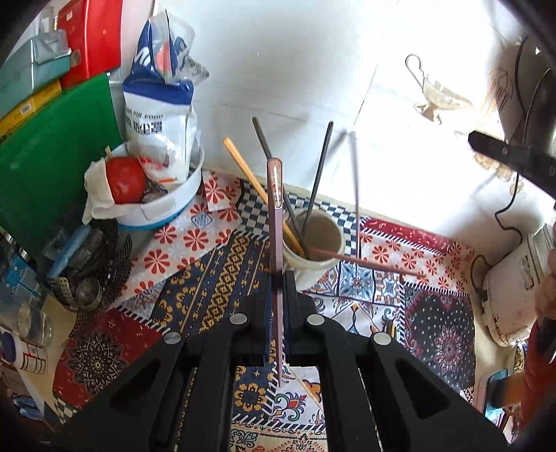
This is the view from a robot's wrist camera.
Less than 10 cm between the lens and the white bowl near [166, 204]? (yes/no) No
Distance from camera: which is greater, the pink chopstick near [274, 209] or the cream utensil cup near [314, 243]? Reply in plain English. I'd go with the cream utensil cup.
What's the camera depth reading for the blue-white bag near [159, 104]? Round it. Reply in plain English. I'd estimate 18 cm.
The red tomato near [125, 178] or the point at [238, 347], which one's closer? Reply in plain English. The point at [238, 347] is closer.
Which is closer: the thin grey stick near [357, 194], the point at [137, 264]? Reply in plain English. The point at [137, 264].
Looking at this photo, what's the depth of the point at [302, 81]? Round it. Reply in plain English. Close to 24 cm.
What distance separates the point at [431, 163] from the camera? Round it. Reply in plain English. Estimated at 27 cm.
